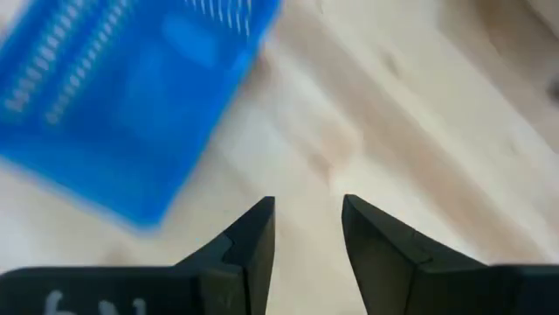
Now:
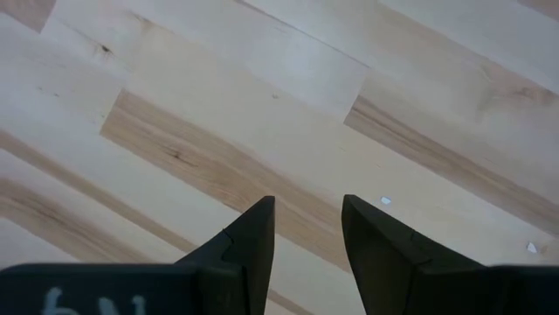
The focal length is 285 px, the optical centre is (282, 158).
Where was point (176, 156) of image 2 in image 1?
out of view
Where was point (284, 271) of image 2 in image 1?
out of view
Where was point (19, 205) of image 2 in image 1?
out of view
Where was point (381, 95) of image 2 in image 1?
out of view
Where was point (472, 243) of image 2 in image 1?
out of view
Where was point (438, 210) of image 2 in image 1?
out of view
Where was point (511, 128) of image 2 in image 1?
out of view
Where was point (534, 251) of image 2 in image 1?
out of view
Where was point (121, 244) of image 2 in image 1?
out of view
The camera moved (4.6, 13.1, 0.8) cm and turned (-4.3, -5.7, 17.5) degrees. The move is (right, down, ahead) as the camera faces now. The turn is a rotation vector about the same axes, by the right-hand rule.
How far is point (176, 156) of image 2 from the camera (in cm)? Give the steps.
Match in image 1: out of view, so can't triangulate
Depth ~ 20.4 cm
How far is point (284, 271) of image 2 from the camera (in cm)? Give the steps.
Match in image 1: out of view, so can't triangulate
Depth ~ 20.2 cm
